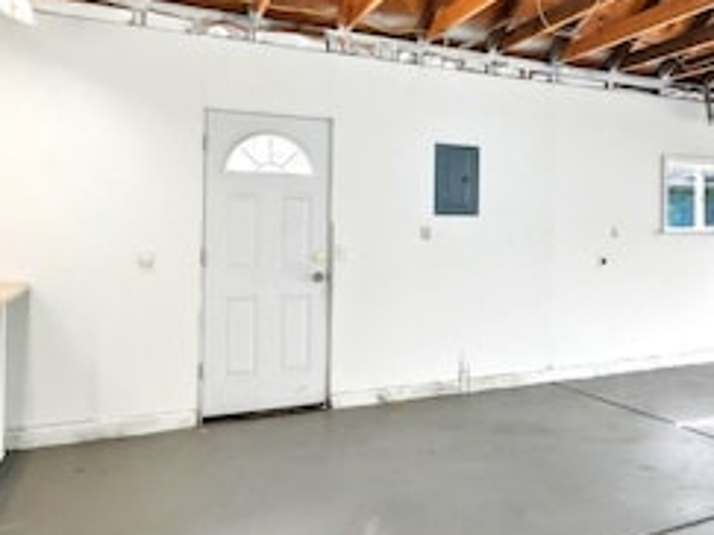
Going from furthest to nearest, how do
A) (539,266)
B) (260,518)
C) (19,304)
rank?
(539,266) → (19,304) → (260,518)

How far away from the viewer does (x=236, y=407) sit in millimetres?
5122

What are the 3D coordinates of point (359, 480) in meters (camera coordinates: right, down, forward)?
(0.07, 1.11, 3.76)

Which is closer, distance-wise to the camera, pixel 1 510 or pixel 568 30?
pixel 1 510

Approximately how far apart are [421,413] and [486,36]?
117 inches

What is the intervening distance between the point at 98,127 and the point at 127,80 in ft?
1.15

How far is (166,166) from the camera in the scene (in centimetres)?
494

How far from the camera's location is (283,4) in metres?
5.01

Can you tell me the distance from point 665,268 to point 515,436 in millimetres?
2961

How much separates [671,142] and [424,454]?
4.12 m

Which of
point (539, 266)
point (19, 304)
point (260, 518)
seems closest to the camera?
point (260, 518)

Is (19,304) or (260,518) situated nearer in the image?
(260,518)

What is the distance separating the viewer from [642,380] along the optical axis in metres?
5.78

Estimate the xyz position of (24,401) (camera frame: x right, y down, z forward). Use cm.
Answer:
(-182, 78, 472)

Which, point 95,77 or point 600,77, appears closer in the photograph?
point 95,77

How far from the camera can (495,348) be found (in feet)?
18.8

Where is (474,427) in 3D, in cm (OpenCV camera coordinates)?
(83, 107, 460)

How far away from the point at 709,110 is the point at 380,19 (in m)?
3.48

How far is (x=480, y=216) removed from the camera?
5.64 m

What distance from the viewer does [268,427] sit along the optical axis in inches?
192

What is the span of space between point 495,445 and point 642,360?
108 inches

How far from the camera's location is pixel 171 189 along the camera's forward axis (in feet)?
16.2

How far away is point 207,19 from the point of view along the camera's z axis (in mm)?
4965
